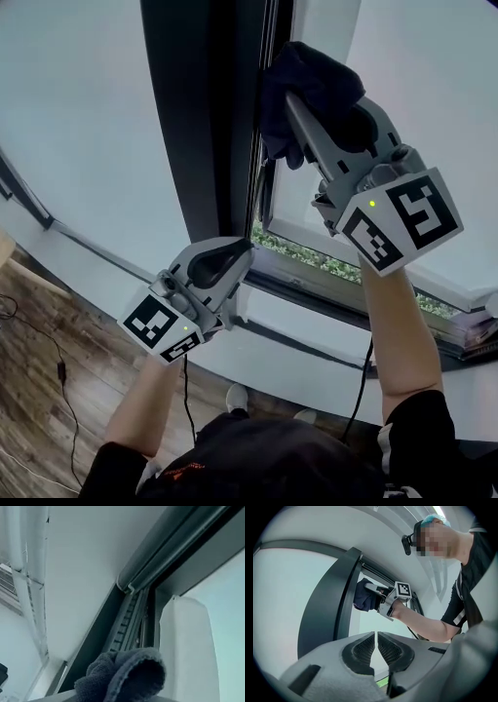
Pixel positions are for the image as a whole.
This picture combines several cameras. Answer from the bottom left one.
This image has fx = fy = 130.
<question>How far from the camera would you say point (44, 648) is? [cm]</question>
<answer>259.3 cm.</answer>
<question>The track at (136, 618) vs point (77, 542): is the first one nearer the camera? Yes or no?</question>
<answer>Yes.</answer>
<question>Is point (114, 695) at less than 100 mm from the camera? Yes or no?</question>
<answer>Yes.</answer>
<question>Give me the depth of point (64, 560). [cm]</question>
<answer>40.4 cm.</answer>
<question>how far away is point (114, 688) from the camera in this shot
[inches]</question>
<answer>2.6 in.</answer>
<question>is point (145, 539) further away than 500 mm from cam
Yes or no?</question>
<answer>No.</answer>
